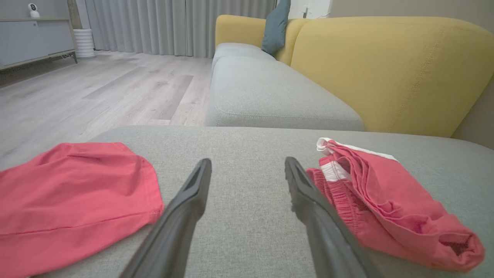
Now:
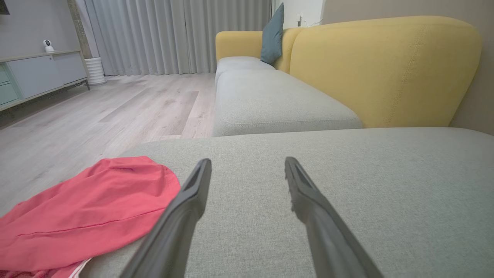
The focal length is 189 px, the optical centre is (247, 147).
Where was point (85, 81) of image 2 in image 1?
[73, 53]
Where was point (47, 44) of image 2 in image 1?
[32, 8]
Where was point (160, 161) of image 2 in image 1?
[138, 150]
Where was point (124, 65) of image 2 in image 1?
[116, 41]
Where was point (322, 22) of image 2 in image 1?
[329, 15]
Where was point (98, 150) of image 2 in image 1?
[78, 129]
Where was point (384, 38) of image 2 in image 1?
[398, 37]
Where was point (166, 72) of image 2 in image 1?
[160, 52]
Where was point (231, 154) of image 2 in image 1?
[224, 149]
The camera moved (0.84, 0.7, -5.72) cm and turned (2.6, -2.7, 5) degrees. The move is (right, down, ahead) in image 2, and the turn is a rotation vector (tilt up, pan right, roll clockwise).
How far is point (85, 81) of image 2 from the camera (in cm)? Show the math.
Match in image 1: (73, 53)
Lens distortion: too large to triangulate
Estimated depth: about 243.5 cm
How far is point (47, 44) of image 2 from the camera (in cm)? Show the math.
Match in image 1: (32, 8)
Lens distortion: too large to triangulate
Estimated depth: about 211.8 cm
